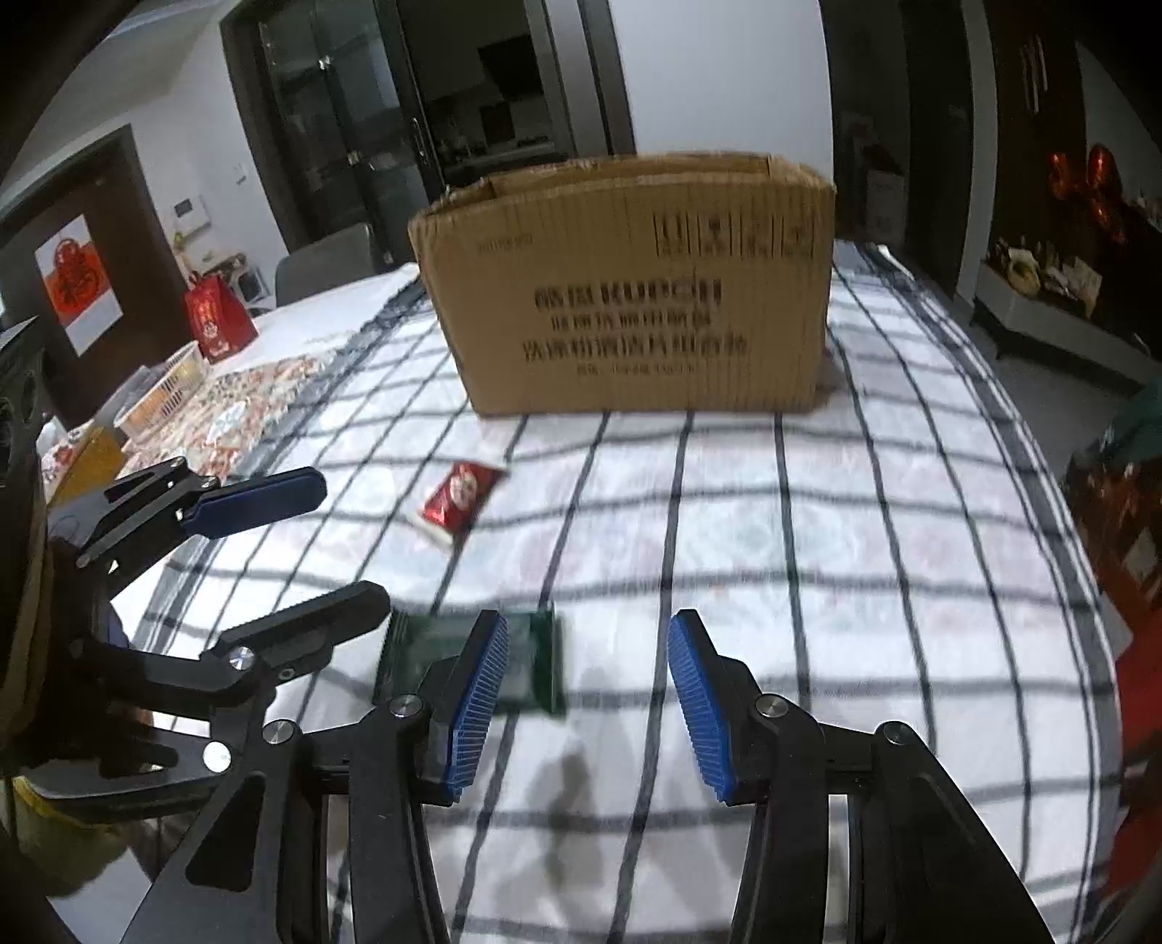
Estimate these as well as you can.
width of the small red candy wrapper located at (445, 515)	1 inch.
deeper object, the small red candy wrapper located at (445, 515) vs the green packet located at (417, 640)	The small red candy wrapper.
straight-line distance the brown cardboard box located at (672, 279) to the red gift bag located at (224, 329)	37 inches.
